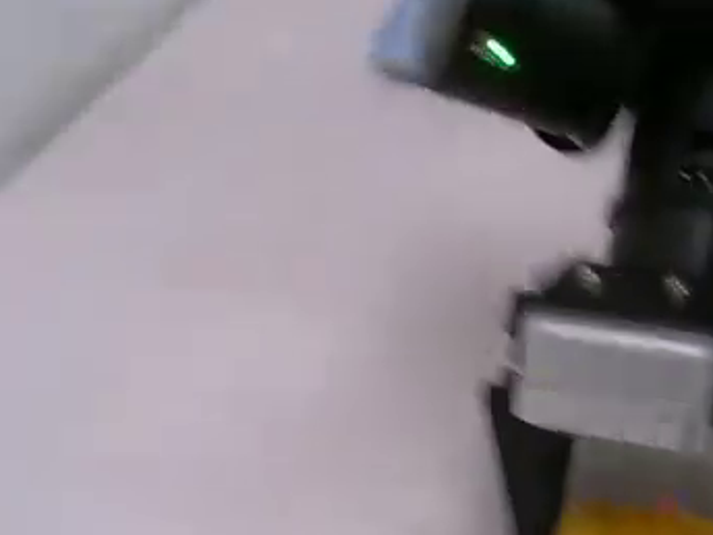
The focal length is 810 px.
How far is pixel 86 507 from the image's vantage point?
329mm

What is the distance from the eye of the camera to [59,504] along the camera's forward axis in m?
0.333

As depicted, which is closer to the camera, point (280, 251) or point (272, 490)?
point (272, 490)

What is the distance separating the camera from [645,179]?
0.676 feet

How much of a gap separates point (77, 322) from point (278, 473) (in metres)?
0.151

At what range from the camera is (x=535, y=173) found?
0.451 metres

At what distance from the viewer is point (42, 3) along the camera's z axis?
0.548m

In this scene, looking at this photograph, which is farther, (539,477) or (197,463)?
(197,463)

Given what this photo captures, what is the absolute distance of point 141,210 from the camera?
0.485 meters

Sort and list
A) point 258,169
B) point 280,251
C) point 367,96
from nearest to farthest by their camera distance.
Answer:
1. point 280,251
2. point 258,169
3. point 367,96

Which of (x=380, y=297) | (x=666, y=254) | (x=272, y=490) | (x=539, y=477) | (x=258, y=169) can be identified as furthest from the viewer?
(x=258, y=169)

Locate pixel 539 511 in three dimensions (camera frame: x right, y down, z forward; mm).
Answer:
(53, 71, 228)

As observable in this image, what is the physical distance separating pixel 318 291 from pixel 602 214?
152 millimetres

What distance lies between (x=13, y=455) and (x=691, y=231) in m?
0.294

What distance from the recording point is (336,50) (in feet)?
1.979

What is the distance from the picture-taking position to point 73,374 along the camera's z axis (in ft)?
1.280

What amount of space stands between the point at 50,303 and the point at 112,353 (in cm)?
6.0

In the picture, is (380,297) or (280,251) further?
(280,251)

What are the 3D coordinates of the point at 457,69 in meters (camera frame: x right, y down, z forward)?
(0.025, -0.048, 0.201)

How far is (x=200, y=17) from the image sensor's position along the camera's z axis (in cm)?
68.6

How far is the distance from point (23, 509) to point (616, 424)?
0.256m

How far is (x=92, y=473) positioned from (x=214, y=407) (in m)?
0.054

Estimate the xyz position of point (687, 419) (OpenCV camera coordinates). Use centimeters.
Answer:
(7.2, 3.3, 16.6)
